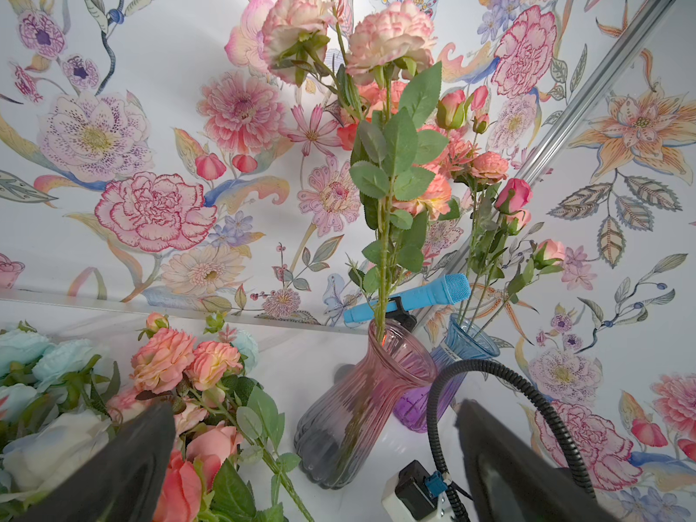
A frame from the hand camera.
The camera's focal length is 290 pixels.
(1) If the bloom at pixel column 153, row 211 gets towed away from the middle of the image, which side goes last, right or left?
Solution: right
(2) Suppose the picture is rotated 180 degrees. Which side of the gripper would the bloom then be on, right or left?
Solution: right
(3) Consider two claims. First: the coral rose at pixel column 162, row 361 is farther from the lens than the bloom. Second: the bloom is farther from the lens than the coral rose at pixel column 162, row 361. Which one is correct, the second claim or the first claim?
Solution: the second claim
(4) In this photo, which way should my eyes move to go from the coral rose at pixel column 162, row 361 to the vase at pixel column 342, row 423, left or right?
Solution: right
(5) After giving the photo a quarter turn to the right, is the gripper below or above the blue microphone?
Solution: above
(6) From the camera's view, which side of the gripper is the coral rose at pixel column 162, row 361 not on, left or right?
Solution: right
